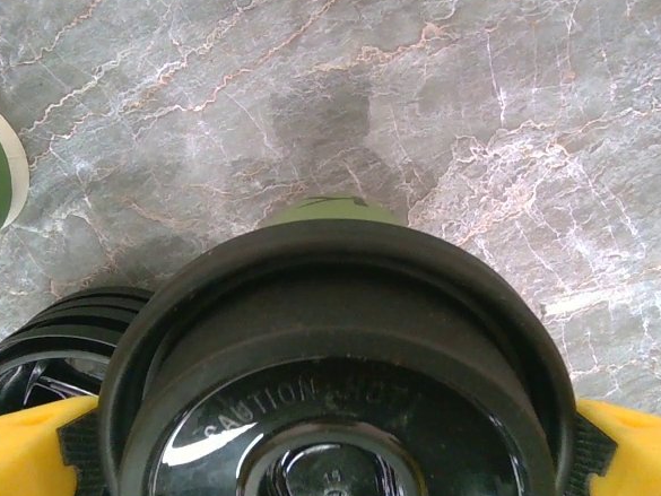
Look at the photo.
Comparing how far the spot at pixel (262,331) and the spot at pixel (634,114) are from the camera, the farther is the spot at pixel (634,114).
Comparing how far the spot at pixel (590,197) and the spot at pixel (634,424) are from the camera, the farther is the spot at pixel (590,197).
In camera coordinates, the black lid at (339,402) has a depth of 6.5 centimetres.
